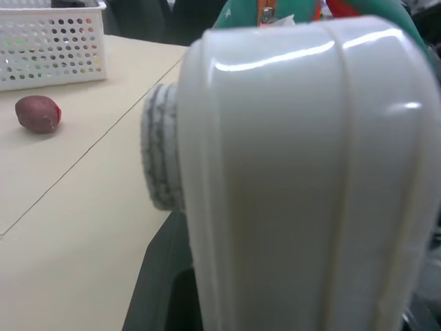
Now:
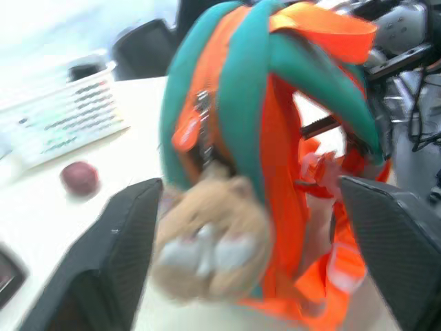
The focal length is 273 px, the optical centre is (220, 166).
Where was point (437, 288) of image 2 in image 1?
on the gripper
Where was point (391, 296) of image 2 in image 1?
on the gripper
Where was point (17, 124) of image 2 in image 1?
out of view
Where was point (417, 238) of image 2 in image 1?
on the gripper
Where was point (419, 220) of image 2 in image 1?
on the gripper
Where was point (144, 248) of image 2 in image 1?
on the gripper
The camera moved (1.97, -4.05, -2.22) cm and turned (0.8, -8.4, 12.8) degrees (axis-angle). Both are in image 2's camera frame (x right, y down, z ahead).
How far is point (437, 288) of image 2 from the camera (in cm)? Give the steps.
In image 1: it moves with the camera, so can't triangulate
Estimated depth ≈ 5.9 cm
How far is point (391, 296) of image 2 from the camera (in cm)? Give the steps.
In image 1: it moves with the camera, so can't triangulate
Estimated depth ≈ 7.3 cm
